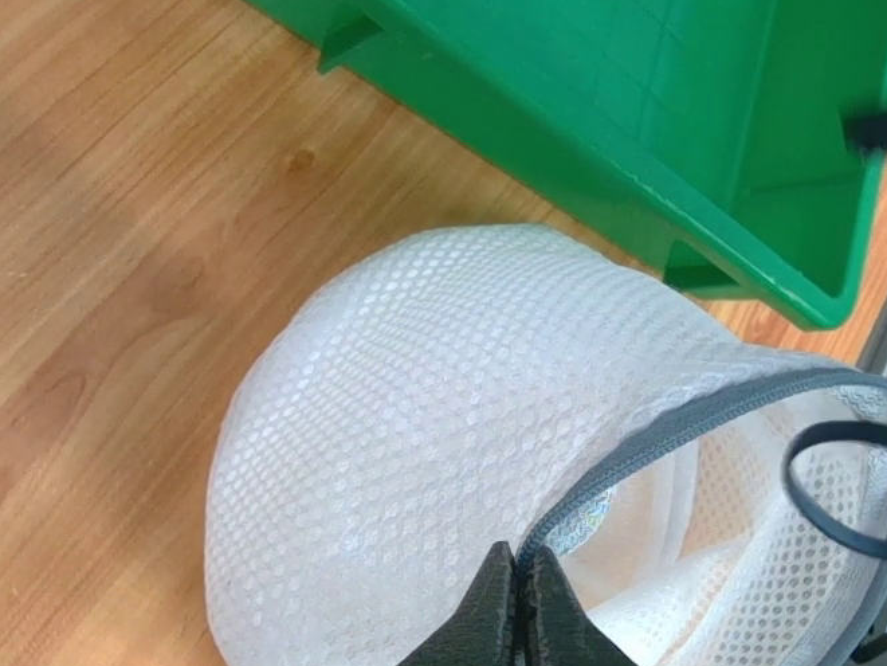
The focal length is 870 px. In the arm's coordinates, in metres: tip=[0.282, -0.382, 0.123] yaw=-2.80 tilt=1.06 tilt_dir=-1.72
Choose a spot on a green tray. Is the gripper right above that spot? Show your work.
Green tray: at (654, 83)
Going straight down, the gripper lands at: (445, 555)
Gap right in the picture ≈ 0.154 m
Gap up in the picture ≈ 0.161 m
Picture right, in the arm's axes = (cos(yaw), sin(yaw)) = (cos(-2.80), sin(-2.80)) = (-0.942, -0.335)
Picture up, in the arm's axes = (-sin(yaw), cos(yaw)) = (0.335, -0.942)
Move = gap right × picture right + gap up × picture up = 0.154 × (-0.942, -0.335) + 0.161 × (0.335, -0.942) = (-0.091, -0.203) m
New position = tip + move = (0.282, -0.382) + (-0.091, -0.203) = (0.191, -0.585) m
Length of the move = √((-0.091)² + (-0.203)²) = 0.222 m
Lined up (within 0.02 m)? 0.222 ≥ 0.02, so no
